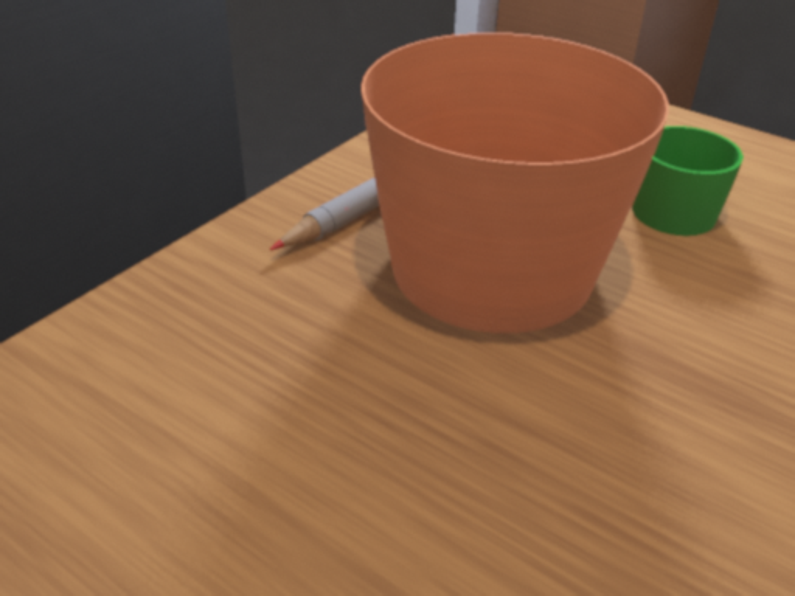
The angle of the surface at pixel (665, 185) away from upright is 4°.
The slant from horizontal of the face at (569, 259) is 80°.
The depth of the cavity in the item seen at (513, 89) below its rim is 4.1 inches.
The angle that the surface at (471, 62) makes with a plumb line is 7°.
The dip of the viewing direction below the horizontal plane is 38°.
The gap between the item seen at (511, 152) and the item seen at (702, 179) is 1.6 inches.
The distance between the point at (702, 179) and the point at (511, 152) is 4.3 inches.
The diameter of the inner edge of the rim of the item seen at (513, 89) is 5.7 inches.
